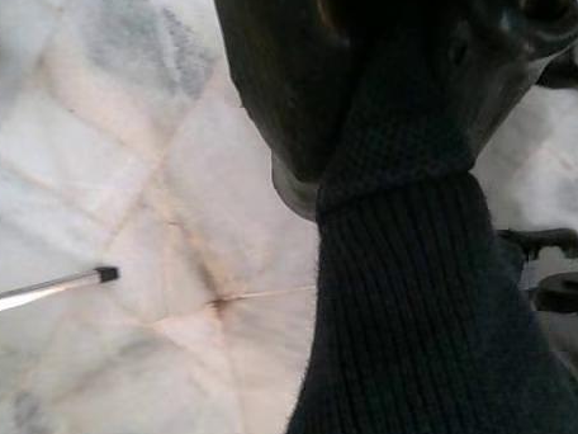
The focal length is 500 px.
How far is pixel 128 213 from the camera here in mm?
861

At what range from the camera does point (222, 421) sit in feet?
3.018

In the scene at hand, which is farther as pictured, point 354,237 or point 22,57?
point 22,57

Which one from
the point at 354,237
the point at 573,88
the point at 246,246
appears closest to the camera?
the point at 354,237

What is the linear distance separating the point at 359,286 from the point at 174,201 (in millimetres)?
804

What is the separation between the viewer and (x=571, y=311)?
14.99 inches

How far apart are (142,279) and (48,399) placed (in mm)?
334

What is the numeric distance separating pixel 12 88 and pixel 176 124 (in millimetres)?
281

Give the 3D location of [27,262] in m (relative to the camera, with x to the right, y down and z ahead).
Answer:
(-0.462, 0.081, 0.925)

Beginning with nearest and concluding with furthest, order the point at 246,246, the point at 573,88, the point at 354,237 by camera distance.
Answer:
1. the point at 354,237
2. the point at 573,88
3. the point at 246,246

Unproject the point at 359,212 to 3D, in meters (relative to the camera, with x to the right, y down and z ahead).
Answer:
(0.008, -0.001, 0.059)

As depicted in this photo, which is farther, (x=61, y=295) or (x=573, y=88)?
(x=61, y=295)

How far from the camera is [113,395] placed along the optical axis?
0.950 meters

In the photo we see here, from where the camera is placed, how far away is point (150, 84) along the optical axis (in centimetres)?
80.6

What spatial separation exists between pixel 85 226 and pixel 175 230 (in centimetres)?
16.2

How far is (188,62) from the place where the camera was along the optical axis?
0.787 meters

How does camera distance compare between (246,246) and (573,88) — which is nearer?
(573,88)

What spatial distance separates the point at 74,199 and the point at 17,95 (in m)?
0.183

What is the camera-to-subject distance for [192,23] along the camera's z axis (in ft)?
2.542

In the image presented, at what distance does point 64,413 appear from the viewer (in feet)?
3.210

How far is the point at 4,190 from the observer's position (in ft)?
2.963

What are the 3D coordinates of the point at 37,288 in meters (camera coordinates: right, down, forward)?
(-0.394, 0.114, 0.816)

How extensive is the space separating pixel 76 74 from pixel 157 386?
54.7 cm
